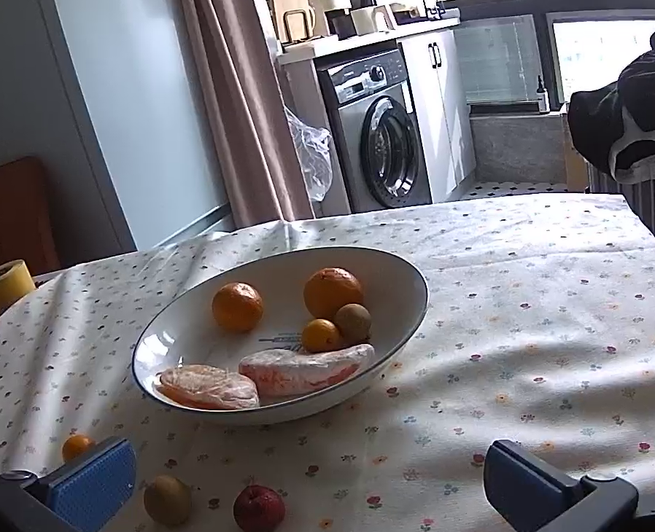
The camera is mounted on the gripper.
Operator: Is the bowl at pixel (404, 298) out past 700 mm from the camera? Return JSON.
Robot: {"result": false}
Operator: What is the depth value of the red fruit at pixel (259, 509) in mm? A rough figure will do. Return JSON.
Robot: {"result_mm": 244}
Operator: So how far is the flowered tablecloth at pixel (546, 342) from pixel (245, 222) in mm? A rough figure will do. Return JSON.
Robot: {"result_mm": 1177}
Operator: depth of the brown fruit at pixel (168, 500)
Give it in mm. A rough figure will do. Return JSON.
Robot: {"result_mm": 255}
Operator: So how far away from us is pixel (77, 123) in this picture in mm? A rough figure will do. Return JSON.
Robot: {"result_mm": 1081}
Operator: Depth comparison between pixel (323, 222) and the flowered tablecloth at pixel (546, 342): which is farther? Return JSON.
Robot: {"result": "pixel (323, 222)"}
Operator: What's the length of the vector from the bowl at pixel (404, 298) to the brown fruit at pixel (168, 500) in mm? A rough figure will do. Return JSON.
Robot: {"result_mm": 206}
